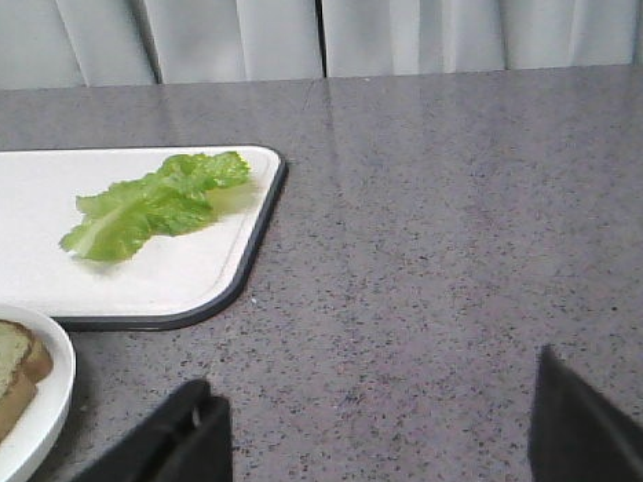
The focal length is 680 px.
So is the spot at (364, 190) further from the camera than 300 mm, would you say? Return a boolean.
true

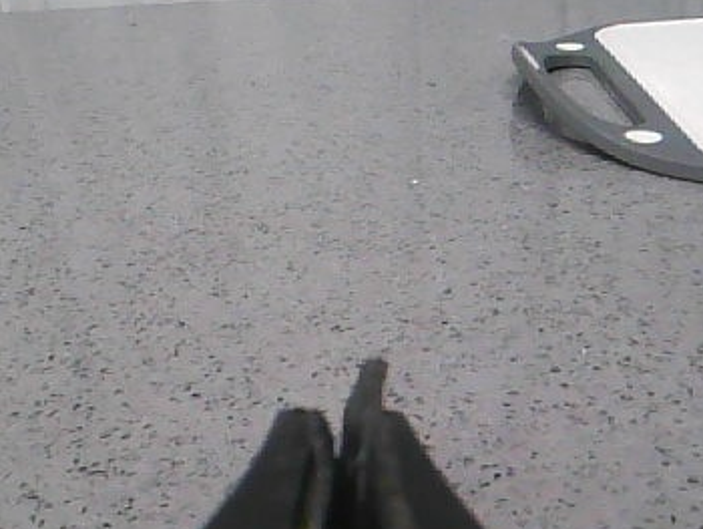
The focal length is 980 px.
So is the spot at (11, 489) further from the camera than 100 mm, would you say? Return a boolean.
true

